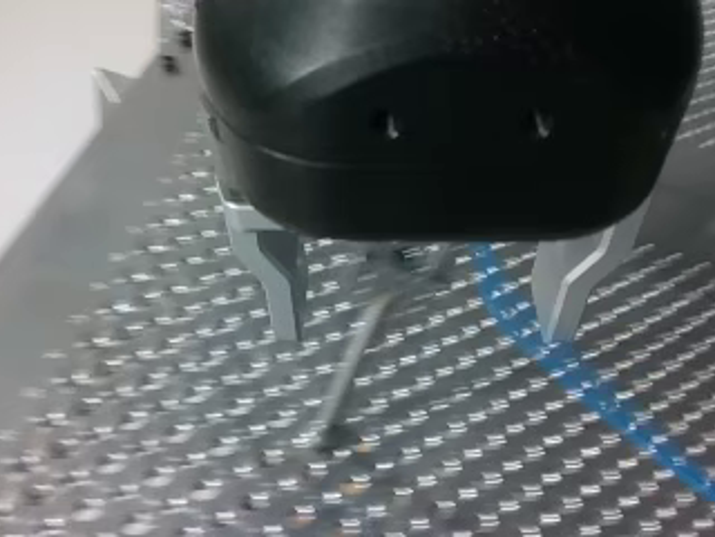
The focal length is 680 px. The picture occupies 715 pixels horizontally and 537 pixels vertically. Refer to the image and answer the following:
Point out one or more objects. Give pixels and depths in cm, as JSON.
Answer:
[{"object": "post", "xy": [347, 365], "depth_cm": 26.3}]

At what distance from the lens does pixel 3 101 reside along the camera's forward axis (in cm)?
42.0

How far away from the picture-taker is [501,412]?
0.34 metres

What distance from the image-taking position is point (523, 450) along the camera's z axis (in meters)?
0.33

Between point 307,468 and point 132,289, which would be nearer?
point 307,468

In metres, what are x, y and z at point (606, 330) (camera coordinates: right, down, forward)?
(0.143, 0.035, 0.387)

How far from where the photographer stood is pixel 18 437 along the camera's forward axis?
0.910 ft

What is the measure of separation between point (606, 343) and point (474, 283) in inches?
3.21

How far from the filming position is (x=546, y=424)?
33.8cm

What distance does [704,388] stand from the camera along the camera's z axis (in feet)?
1.24

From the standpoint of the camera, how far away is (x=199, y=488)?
0.28 metres

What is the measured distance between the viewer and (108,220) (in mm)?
356

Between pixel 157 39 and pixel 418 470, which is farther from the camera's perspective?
pixel 157 39

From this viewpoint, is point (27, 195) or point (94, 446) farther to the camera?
point (27, 195)

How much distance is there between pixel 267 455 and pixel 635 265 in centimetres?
26.6

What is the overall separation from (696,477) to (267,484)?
21.7cm

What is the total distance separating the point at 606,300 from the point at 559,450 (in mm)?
111

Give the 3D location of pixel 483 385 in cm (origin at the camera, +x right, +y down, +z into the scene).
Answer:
(6.5, 6.0, 34.4)
